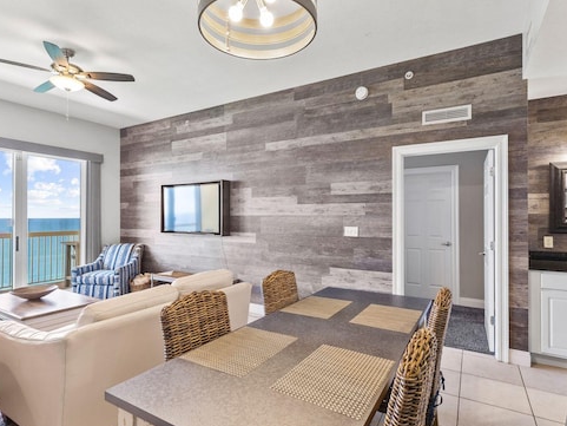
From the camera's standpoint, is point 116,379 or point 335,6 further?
point 335,6

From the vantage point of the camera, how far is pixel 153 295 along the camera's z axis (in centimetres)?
219

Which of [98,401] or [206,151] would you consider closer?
[98,401]

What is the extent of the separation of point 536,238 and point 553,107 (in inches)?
51.4

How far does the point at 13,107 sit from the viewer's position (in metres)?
4.64

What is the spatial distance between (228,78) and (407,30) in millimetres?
1969

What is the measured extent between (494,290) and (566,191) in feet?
4.13

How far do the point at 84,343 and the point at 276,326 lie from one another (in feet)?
3.20

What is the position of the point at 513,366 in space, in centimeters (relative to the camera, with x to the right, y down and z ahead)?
(199, 133, 287)

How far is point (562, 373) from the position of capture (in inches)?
109

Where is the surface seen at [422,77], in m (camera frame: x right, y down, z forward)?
(1.37, -1.33, 3.28)

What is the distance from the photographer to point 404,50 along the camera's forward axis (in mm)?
3156

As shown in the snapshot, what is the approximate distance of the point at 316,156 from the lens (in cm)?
388

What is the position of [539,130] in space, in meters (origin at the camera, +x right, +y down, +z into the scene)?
(2.58, -0.83, 3.35)

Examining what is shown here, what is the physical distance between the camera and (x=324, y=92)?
3.84 m

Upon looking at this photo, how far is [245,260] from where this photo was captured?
446cm

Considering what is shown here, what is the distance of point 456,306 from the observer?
474 cm

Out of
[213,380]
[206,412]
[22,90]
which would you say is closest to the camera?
[206,412]

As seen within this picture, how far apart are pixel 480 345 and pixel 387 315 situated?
83.8 inches

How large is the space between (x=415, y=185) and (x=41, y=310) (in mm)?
4850

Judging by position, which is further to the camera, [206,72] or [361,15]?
[206,72]

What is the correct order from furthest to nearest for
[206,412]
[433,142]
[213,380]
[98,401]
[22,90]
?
[22,90] > [433,142] > [98,401] > [213,380] > [206,412]

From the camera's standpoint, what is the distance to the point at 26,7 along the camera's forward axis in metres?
2.56
